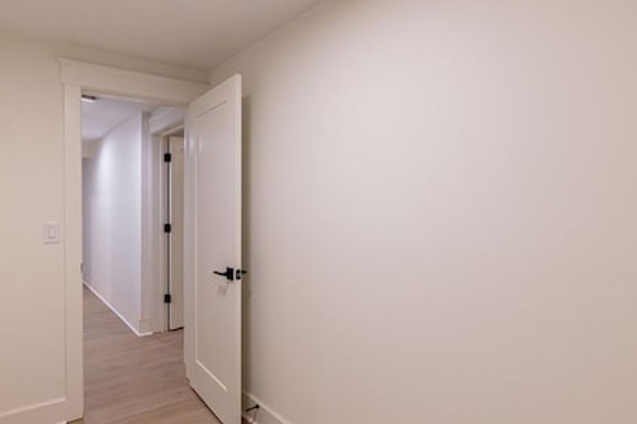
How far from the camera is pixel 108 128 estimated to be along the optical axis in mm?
4933

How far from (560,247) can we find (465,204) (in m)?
0.32

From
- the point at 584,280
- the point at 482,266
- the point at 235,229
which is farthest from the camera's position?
the point at 235,229

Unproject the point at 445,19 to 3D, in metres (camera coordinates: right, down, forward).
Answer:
(0.47, -0.70, 1.36)

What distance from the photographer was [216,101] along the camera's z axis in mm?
2445

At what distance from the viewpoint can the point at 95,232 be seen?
232 inches

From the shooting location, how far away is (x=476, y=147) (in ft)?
4.13

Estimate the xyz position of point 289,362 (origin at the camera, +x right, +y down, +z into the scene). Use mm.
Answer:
(-157, 858, 2148)

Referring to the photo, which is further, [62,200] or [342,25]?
[62,200]

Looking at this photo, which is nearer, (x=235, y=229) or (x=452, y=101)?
(x=452, y=101)

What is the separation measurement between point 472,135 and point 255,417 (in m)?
2.15

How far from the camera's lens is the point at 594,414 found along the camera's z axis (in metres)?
0.99

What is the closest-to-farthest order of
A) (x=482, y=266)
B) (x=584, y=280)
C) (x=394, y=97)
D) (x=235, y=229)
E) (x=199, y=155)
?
(x=584, y=280), (x=482, y=266), (x=394, y=97), (x=235, y=229), (x=199, y=155)

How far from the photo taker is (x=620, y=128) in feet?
3.10

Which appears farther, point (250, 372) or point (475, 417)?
point (250, 372)

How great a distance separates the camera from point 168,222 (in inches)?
161

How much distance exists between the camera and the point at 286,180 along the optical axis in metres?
2.16

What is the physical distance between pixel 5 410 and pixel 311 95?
8.41ft

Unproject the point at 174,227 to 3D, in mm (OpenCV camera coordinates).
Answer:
(-1523, 171, 4106)

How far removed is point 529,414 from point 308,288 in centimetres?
114

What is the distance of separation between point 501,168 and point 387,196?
1.60 ft

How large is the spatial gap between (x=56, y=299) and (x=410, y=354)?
2.22 m

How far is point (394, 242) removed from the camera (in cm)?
154
